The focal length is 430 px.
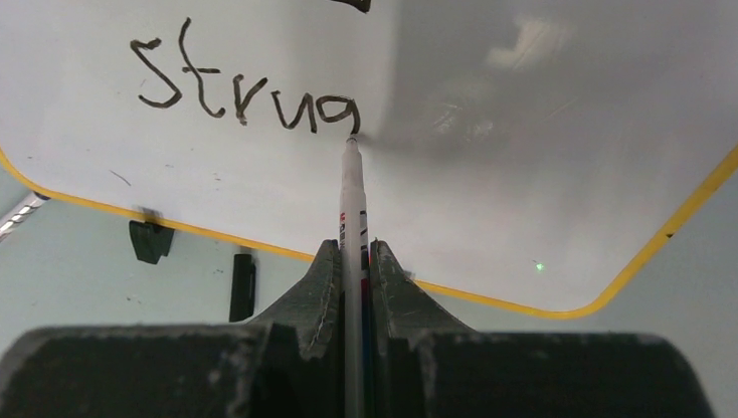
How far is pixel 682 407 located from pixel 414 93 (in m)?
0.14

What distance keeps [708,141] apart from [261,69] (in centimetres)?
16.7

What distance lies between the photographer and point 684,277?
260mm

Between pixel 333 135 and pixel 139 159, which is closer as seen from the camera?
pixel 333 135

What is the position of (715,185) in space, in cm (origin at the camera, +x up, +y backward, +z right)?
(0.9, -16.4, 13.1)

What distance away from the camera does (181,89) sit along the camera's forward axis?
185mm

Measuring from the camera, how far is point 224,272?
0.27 m

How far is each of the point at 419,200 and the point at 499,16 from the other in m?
0.09

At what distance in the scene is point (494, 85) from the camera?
0.15 metres

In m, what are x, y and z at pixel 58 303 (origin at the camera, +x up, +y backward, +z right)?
(-0.063, -0.280, -0.205)

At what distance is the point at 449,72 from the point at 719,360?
0.25 metres

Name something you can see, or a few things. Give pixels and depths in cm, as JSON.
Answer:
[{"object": "black cap", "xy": [243, 285], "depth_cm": 26.9}, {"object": "whiteboard", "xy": [534, 109], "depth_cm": 15.8}, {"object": "thin white marker", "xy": [350, 195], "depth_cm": 15.4}]

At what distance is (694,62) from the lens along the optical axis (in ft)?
0.45

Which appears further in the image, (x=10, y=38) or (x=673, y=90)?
(x=10, y=38)

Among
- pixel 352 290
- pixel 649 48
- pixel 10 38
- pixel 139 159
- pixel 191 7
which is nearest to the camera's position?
pixel 352 290

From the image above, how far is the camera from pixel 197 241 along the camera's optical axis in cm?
27.5

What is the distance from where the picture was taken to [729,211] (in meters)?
0.26

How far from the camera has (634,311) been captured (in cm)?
26.1
